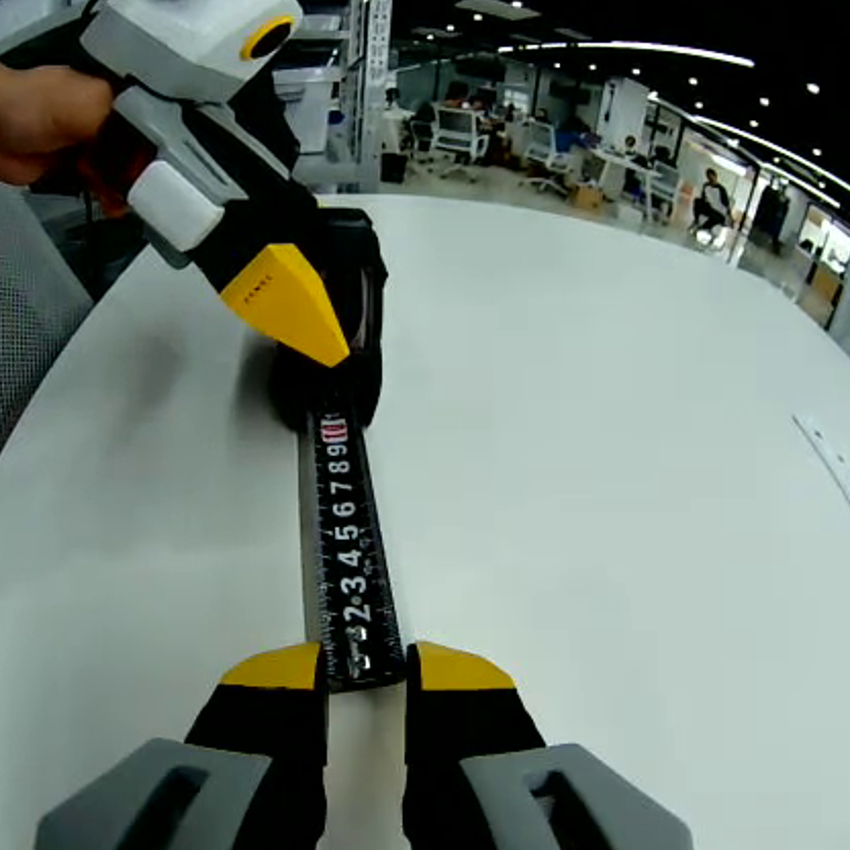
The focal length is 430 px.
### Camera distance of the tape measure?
The depth of the tape measure is 123 mm.

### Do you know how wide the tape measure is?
Side to side, the width of the tape measure is about 22 mm.

